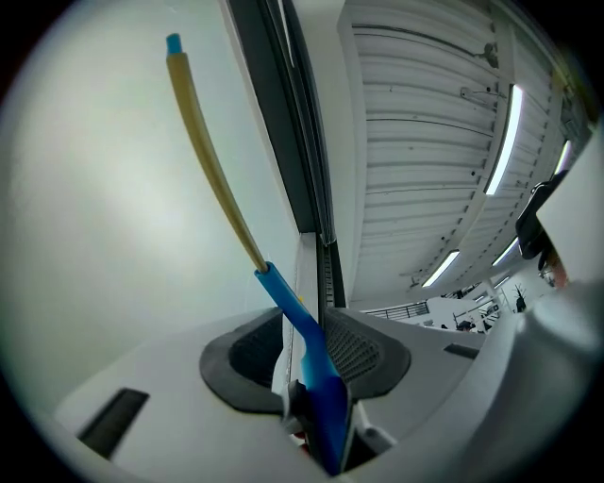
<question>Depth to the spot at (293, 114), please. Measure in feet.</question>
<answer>0.7 feet.</answer>
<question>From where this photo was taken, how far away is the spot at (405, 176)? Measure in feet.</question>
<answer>3.9 feet.</answer>
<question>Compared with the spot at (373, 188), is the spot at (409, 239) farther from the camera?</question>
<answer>Yes.</answer>
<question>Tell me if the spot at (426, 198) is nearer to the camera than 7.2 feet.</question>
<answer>Yes.</answer>
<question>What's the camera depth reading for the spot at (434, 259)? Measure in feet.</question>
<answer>7.2 feet.</answer>
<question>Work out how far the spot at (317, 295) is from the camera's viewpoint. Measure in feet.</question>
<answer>1.0 feet.</answer>
